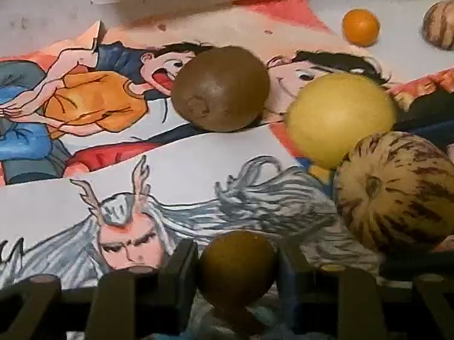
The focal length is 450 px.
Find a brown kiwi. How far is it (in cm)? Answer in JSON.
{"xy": [221, 97], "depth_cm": 25.7}
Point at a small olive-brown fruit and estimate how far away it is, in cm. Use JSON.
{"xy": [237, 267], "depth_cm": 14.3}
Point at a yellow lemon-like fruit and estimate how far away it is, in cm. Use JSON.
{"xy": [339, 118], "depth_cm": 23.3}
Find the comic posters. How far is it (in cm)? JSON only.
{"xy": [20, 158], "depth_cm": 24.5}
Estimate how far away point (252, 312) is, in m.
0.180
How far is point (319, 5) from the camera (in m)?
0.445
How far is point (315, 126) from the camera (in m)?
0.236
